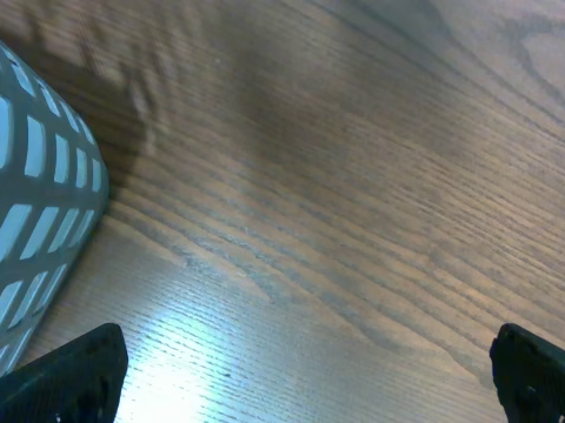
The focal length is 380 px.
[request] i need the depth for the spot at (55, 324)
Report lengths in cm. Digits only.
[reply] 24.8
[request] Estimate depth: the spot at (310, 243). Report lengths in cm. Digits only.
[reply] 25.9
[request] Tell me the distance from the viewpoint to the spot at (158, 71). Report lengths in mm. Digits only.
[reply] 259
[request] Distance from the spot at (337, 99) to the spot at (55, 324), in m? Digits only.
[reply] 0.236
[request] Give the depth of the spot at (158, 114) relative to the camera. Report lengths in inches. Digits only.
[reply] 10.1
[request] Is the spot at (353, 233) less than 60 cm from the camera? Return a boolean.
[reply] True
